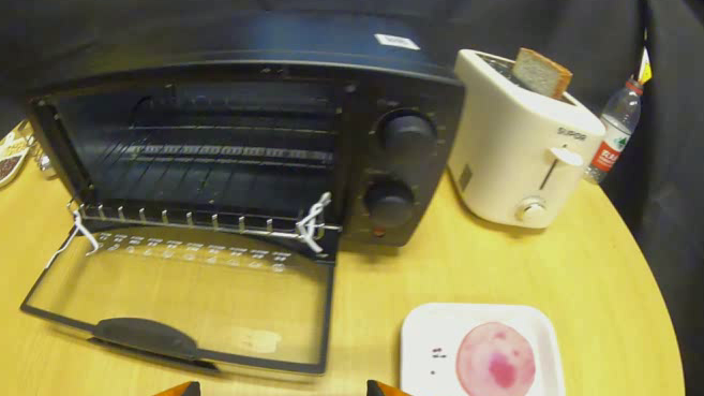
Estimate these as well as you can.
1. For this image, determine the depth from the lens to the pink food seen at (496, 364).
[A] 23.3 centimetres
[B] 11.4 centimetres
A
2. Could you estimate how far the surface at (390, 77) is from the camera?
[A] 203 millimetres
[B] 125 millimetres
A
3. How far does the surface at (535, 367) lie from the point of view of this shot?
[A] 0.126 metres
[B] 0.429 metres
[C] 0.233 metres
C
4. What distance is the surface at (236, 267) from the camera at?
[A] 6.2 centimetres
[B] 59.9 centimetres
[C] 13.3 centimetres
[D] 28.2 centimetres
D
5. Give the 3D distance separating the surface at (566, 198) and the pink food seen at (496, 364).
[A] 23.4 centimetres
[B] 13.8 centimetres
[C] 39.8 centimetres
A
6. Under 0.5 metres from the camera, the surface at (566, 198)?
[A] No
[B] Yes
B
